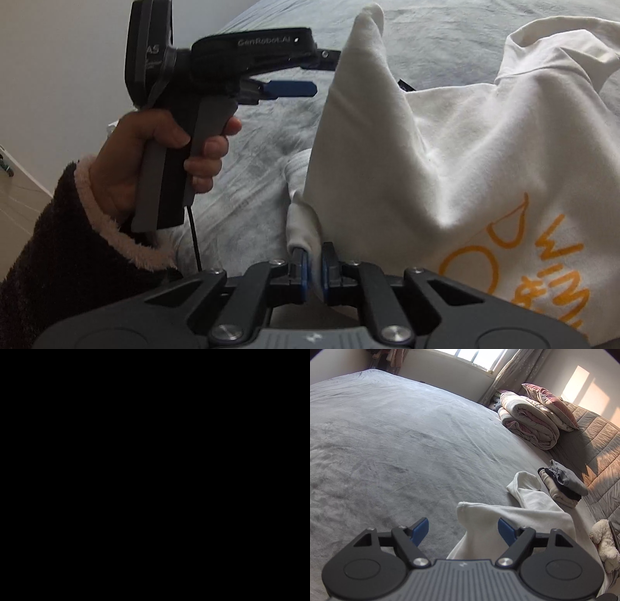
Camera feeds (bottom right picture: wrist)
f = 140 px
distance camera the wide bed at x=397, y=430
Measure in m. 0.343
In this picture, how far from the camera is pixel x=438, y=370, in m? 1.771
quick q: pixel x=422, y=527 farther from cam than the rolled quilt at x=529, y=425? No
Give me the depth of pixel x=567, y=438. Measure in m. 0.979
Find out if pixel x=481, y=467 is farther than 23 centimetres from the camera Yes
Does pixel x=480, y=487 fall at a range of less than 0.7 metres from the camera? Yes
